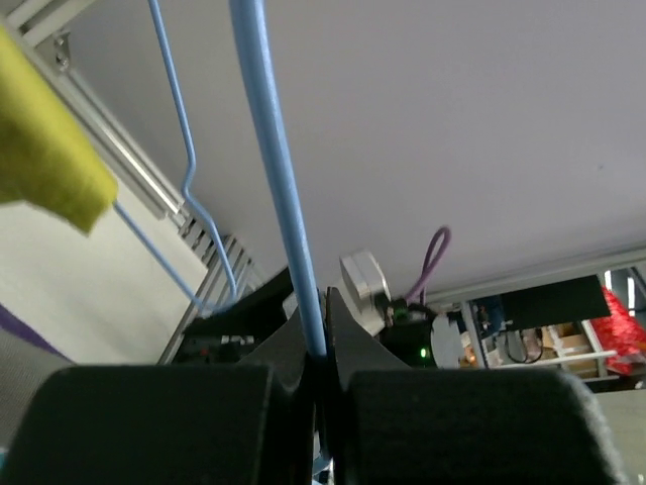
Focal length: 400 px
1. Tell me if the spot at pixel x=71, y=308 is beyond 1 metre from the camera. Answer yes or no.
No
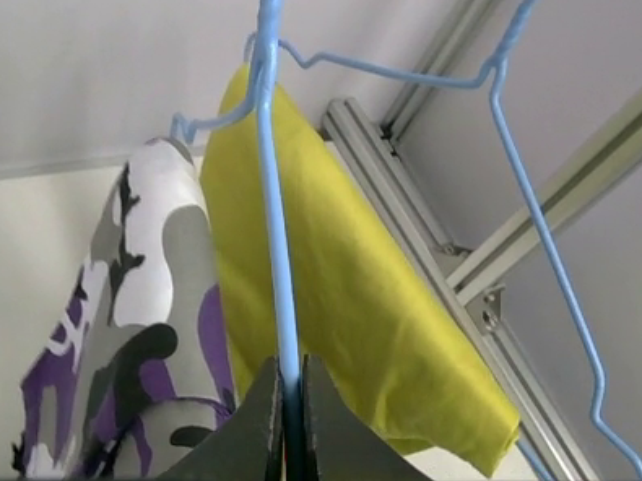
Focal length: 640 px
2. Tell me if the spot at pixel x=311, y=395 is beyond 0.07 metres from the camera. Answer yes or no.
Yes
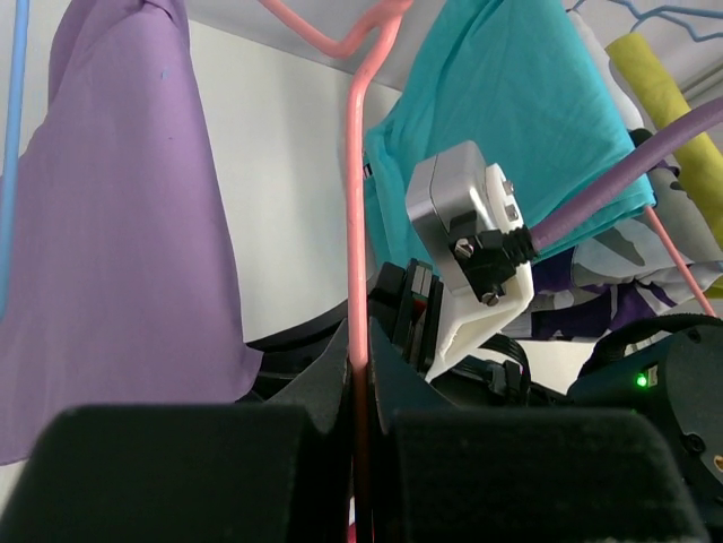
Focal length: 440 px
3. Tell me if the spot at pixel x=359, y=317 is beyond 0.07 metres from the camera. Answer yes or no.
Yes
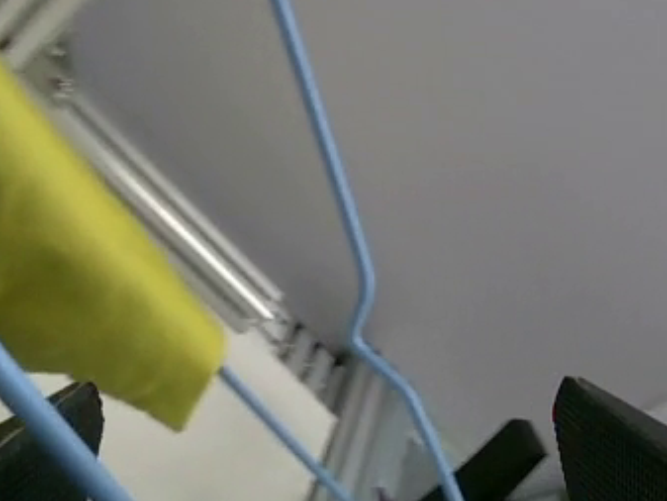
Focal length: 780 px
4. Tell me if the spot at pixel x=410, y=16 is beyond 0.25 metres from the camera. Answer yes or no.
Yes
